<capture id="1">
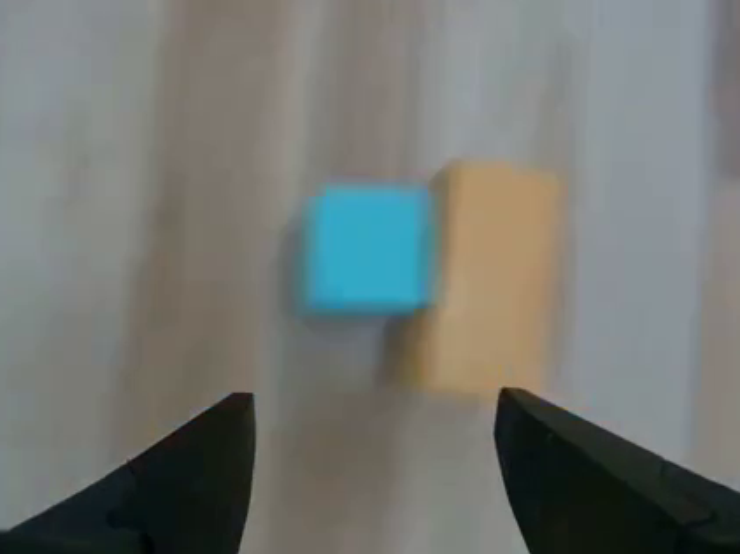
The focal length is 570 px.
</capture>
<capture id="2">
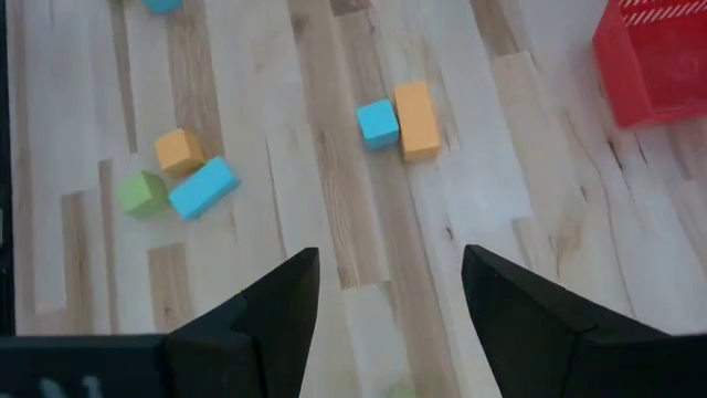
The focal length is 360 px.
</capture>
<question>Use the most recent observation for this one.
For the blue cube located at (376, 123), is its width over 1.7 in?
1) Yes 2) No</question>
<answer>2</answer>
